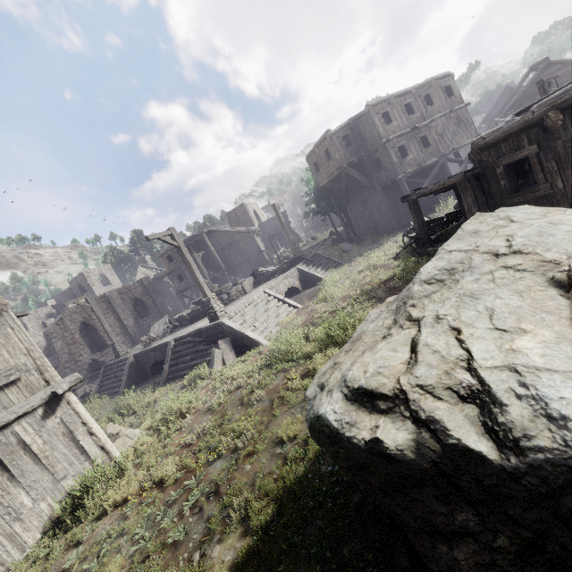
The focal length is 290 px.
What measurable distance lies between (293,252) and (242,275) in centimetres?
1804

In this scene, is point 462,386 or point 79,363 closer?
point 462,386

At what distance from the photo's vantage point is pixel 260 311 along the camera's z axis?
1394cm

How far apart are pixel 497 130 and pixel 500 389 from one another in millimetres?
9506

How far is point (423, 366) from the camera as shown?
102 inches

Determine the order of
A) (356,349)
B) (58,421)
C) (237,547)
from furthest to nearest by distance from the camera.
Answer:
(58,421) → (237,547) → (356,349)

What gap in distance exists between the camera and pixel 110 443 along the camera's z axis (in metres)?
7.84

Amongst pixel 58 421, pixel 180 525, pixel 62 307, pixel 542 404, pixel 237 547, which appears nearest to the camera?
pixel 542 404

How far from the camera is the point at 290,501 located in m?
4.07

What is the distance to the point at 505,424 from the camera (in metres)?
2.03

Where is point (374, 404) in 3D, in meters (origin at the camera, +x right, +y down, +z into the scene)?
(0.78, 1.05, 2.54)

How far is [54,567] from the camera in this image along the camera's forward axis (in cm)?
525

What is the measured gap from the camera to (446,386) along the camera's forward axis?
237cm

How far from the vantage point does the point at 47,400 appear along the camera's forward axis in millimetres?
7094

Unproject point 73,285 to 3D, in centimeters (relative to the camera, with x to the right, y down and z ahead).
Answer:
(-4300, -9, 5794)

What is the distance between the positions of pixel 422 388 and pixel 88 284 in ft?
220

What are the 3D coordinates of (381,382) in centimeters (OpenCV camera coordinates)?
(85, 86, 256)

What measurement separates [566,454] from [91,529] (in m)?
7.86

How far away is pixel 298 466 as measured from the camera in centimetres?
465

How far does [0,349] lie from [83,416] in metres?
2.53

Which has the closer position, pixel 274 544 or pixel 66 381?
pixel 274 544

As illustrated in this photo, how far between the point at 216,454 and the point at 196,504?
106cm
